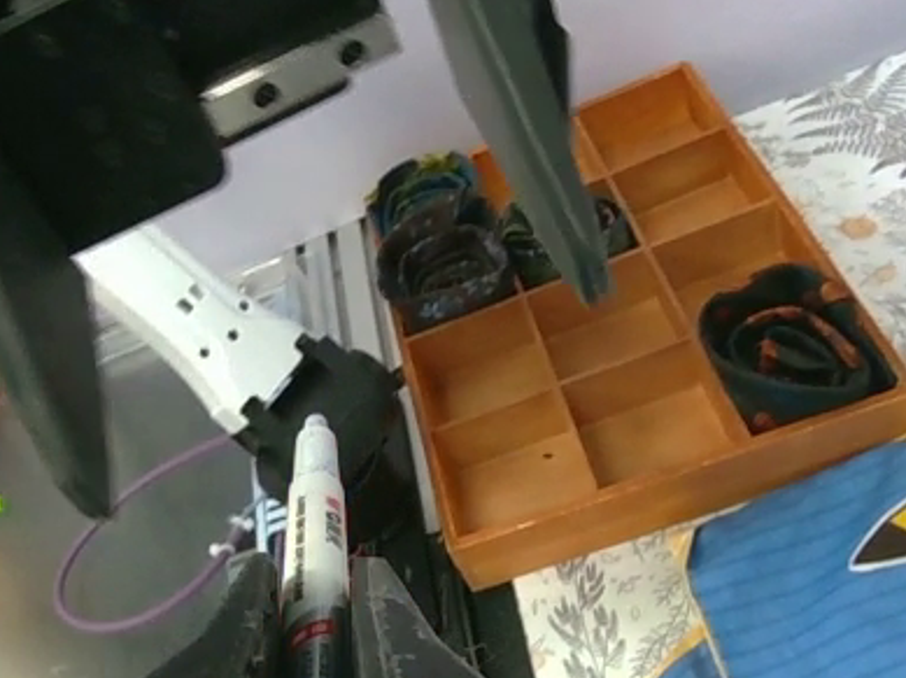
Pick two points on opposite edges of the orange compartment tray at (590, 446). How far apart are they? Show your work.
True size: about 26.4 cm
Edges: (416, 404), (817, 239)
Size in pixels = sqrt((817 - 416)^2 + (404 - 239)^2) = 434 px
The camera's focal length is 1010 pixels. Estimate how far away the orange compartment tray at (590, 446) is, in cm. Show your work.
Depth = focal length * true size / size in pixels = 1010 * 26.4 / 434 = 61.4 cm
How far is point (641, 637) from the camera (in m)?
0.550
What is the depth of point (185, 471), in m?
0.769
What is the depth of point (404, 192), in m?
0.767
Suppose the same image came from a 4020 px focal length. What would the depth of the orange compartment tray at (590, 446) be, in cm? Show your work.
Depth = focal length * true size / size in pixels = 4020 * 26.4 / 434 = 244.5 cm
